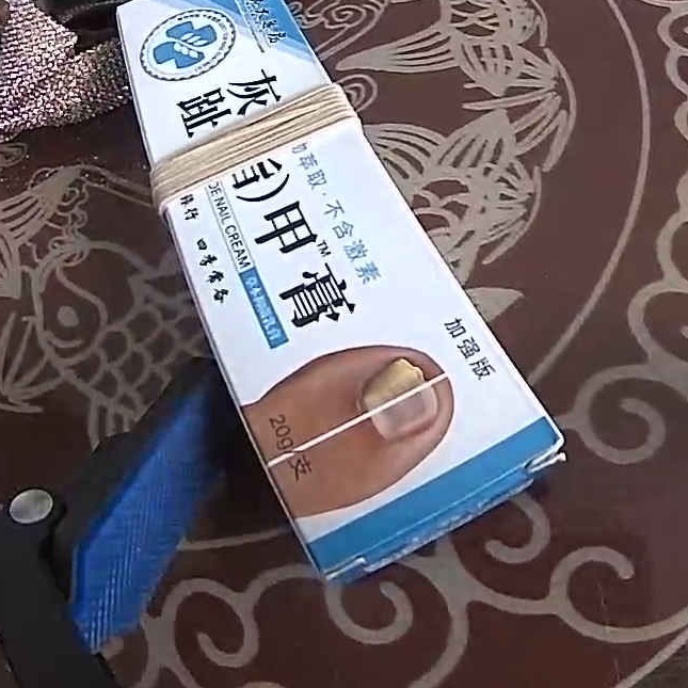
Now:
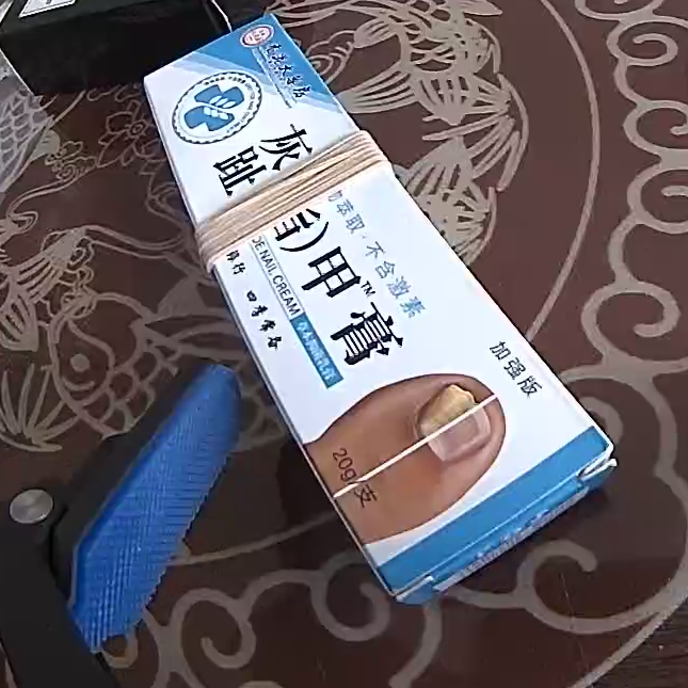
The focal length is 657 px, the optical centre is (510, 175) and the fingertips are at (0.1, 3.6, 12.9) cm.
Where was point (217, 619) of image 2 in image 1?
[217, 613]
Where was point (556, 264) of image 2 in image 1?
[603, 254]
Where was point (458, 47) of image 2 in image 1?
[502, 14]
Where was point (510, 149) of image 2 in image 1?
[557, 128]
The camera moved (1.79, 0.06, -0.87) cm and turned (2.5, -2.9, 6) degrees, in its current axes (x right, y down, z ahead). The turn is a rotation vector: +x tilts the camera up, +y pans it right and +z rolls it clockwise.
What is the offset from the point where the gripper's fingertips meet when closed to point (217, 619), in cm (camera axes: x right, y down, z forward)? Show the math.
Match in image 1: (217, 613)
Lens distortion: too large to triangulate
Depth ≈ 9.8 cm
Right of the camera ≈ -5.8 cm
Down from the camera ≈ 8.7 cm
Offset = (right, down, depth) - fingertips = (-5.8, 8.7, 9.8) - (0.1, 3.6, 12.9) = (-5.9, 5.1, -3.1) cm
If I closed now, would that point be between the fingertips? no
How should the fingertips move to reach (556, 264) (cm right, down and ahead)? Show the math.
Match in image 1: (603, 254)
Lens distortion: small
Corrected for the turn = (603, 254) rotated by (-2.5, 2.9, -6) degrees = (647, 272)
Disparity in x = 647 - 556 = 91 px
Pixels from centre = 647 - 510 = 137 px
Depth = (focal length * move right - pixels from centre * move ahead) / disparity = (657 * 1.79 - 137 * (-0.87)) / 91 = (1176.03 - (-119.19)) / 91 = 1295.22 / 91 = 14.2 cm
Right of the camera = (x - centre x) * depth / focal length = (556 - 510) * 14.2 / 657 = 1.0 cm
Down from the camera = (y - centre y) * depth / focal length = (264 - 175) * 14.2 / 657 = 1.9 cm
Offset = (right, down, depth) - fingertips = (1.0, 1.9, 14.2) - (0.1, 3.6, 12.9) = (0.9, -1.7, 1.3) cm
If I closed now, would that point be between the fingertips? no
